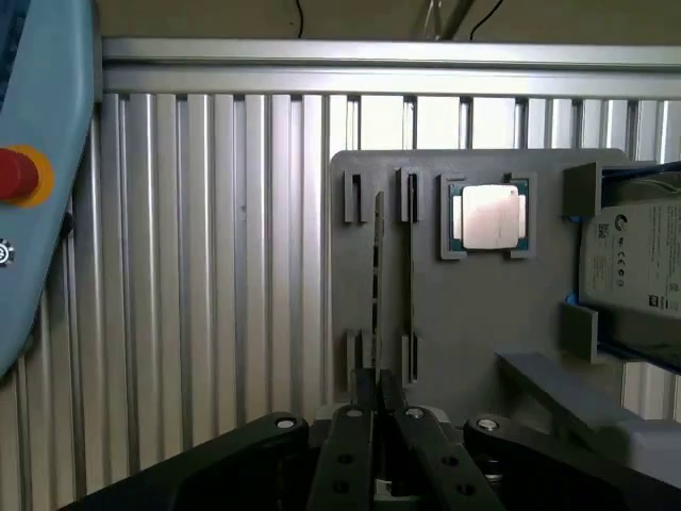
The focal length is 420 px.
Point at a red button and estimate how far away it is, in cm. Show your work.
Location: (17, 169)
Edge pixels: (19, 153), (19, 197)
Span in pixels = 197 − 153 = 44 px
Physical span ≈ 2.5 cm
Distance = focal length × physical span ÷ span in pixels = 420 × 2.5 ÷ 44 = 23.9 cm
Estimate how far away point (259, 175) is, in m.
0.295
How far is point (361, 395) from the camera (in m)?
0.124
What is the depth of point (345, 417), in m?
0.107
